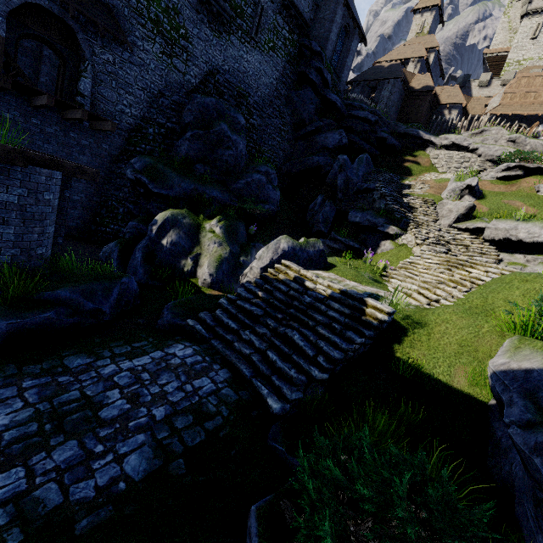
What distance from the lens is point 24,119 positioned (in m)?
12.6

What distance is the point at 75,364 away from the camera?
527 centimetres

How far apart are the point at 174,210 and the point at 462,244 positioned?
47.5 feet

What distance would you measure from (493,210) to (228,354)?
18579 millimetres

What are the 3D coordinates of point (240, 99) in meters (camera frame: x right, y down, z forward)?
(-2.31, -12.83, 20.28)

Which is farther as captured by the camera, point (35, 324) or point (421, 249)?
point (421, 249)

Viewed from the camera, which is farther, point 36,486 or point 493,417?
point 493,417

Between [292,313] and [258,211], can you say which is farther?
[258,211]

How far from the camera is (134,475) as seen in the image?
3.59 metres

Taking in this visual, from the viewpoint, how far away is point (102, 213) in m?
15.9

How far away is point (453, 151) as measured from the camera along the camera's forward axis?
2658cm

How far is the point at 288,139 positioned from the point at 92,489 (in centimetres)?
2651

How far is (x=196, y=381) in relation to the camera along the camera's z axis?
17.6 feet

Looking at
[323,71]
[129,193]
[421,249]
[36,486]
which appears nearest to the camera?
[36,486]

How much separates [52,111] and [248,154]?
12347 millimetres

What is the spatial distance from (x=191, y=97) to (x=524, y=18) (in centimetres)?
6328

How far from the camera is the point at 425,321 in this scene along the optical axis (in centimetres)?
752

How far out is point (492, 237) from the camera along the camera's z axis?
1354 cm

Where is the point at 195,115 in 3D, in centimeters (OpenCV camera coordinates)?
(-455, -934, 1628)

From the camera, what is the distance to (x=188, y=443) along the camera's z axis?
4.21 metres

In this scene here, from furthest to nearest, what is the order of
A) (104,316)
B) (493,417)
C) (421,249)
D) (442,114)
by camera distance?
(442,114) > (421,249) > (104,316) > (493,417)

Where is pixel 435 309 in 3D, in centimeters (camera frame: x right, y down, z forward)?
(488, 112, 808)

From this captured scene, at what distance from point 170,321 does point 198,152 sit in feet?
40.7
